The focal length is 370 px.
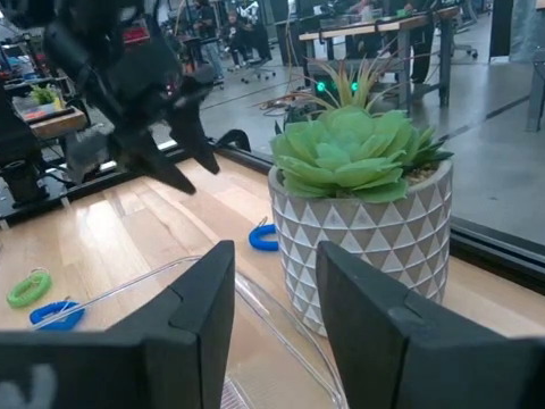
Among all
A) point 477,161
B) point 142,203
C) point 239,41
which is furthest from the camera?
point 239,41

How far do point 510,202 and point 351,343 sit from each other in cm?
224.5

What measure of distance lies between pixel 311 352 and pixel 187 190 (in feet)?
0.614

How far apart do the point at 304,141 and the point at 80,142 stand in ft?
0.636

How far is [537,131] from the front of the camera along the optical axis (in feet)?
8.995

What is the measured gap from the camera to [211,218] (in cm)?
51.9

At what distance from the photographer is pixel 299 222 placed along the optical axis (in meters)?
0.252

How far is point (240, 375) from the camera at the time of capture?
274 mm

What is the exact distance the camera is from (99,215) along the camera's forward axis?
0.596 m

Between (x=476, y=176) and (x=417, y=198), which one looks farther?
(x=476, y=176)

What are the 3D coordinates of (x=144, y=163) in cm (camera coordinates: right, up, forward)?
(-12.3, 4.0, 34.6)

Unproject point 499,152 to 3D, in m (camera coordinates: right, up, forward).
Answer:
(1.465, 0.336, 2.530)

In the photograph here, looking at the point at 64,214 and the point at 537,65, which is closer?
the point at 64,214

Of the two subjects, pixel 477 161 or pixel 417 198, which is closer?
pixel 417 198

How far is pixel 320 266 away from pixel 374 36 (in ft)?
11.297

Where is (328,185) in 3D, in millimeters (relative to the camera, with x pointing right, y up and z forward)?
(34, 12, 235)

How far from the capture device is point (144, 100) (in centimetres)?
32.8

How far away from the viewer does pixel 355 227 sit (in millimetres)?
235

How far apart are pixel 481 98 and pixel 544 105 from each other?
757 millimetres

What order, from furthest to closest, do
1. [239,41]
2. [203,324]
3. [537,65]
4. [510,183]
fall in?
[239,41] > [537,65] > [510,183] > [203,324]

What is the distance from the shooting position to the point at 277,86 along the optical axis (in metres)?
3.914

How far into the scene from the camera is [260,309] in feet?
1.099

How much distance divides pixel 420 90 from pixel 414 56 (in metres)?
0.483
